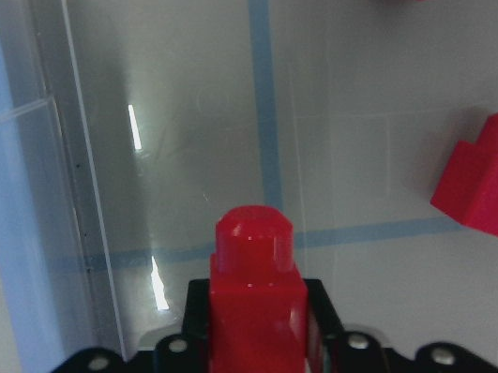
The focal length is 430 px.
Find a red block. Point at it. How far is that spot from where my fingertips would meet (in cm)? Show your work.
Where the fingertips would meet: at (254, 305), depth ≈ 16.0 cm
Red block: at (259, 292), depth ≈ 13.6 cm
Ahead = object depth − fingertip depth = 13.6 − 16.0 = -2.4 cm
Right of the fingertips ≈ 0.0 cm
Down from the fingertips ≈ -1.3 cm
Distance = √(ahead² + right² + down²) = √((-2.4)² + 0.0² + (-1.3)²) = 2.7 cm
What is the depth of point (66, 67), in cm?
21.5
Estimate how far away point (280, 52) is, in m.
0.218
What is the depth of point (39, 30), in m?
0.210
